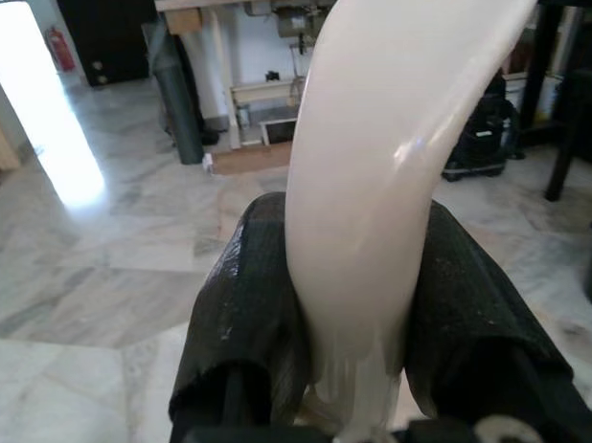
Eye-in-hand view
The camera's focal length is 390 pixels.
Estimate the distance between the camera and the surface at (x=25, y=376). 95.6 centimeters
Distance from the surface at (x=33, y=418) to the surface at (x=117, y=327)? 25.7 centimeters
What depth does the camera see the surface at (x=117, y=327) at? 105.1 centimeters
